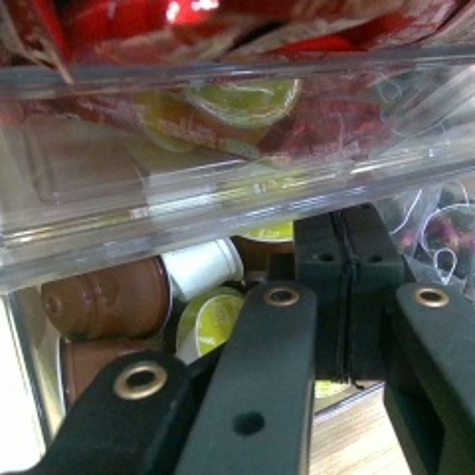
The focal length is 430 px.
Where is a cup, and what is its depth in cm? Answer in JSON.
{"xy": [204, 264], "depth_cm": 18.2}
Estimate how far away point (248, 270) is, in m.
0.19
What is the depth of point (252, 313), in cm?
7.4
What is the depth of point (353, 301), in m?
0.09
